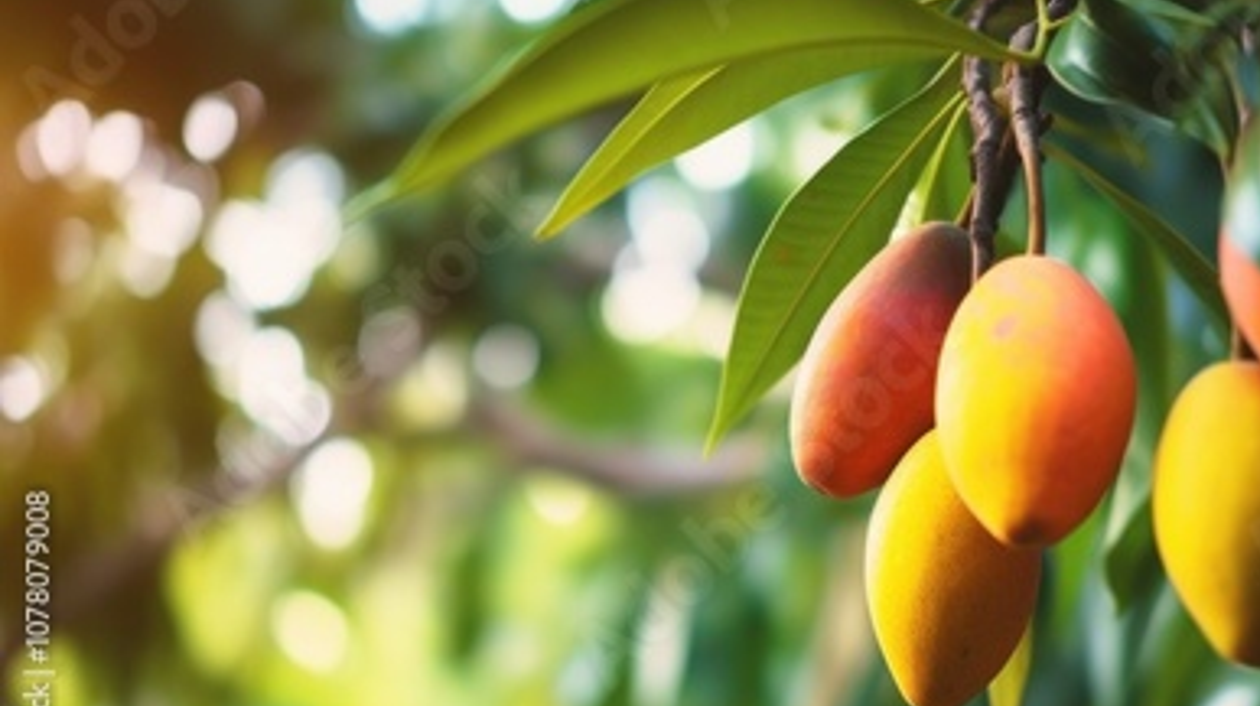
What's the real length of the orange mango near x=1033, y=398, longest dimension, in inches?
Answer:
4.1 in
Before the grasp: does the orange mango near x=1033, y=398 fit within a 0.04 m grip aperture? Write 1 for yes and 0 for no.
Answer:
0
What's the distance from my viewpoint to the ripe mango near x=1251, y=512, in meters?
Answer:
1.196 m
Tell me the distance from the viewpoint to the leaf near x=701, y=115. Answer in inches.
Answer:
53.2 in
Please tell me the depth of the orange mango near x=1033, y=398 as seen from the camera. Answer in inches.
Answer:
47.2 in
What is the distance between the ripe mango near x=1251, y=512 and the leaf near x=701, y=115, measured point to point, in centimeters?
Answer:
30.0 cm
